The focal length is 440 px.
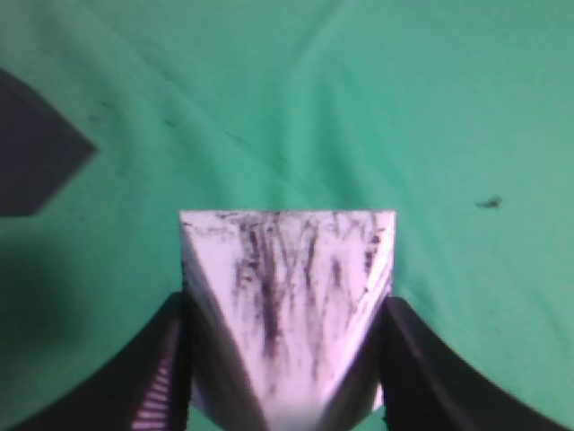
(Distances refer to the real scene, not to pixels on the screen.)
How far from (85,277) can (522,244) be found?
300 millimetres

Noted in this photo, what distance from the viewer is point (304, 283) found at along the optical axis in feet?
0.34

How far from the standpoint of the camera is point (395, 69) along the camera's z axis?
0.32m

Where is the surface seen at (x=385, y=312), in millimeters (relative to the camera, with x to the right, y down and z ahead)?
(23, 27, 107)

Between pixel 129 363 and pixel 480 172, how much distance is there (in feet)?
0.94

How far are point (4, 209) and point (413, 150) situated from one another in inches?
10.30

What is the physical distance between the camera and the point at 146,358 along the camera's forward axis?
84mm

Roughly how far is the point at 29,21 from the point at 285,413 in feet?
1.06

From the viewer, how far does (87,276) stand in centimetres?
29.6

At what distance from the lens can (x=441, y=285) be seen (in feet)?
1.00

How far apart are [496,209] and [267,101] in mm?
178

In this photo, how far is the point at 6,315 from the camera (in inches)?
11.49

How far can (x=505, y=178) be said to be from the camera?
31.4cm

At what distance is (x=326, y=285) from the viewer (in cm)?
10.3

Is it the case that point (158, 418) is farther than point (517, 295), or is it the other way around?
point (517, 295)

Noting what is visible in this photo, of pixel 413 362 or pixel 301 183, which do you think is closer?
pixel 413 362

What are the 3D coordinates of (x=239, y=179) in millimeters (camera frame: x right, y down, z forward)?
(-35, -14, 305)

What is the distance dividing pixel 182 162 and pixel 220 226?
0.688 feet

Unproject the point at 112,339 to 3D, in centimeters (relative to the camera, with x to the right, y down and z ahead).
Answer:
(-11.7, 9.3, 29.4)

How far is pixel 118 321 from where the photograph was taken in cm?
29.5

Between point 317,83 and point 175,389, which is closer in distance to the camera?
point 175,389
